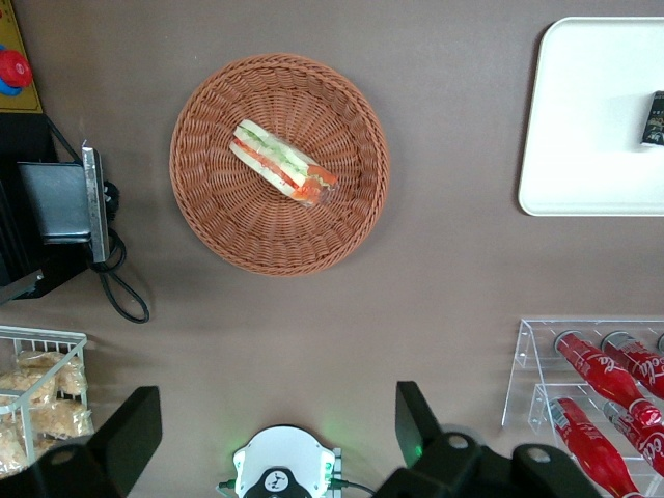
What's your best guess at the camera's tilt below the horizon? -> 72 degrees
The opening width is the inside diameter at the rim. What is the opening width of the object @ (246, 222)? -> 275 mm
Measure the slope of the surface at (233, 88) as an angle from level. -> 54 degrees
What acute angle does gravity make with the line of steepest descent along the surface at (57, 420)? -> 66 degrees
